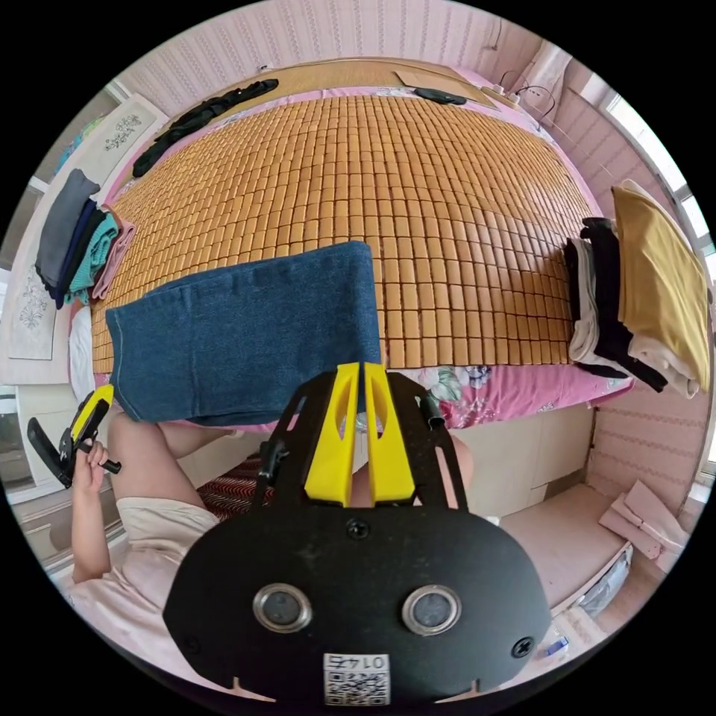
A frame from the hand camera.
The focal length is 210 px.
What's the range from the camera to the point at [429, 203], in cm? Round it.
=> 26 centimetres
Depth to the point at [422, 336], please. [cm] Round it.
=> 27 centimetres
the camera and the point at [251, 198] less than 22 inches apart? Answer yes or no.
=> yes
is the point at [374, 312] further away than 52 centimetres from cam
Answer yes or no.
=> no
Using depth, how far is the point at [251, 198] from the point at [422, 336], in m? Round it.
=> 0.40 metres
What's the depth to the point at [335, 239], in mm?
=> 270 millimetres
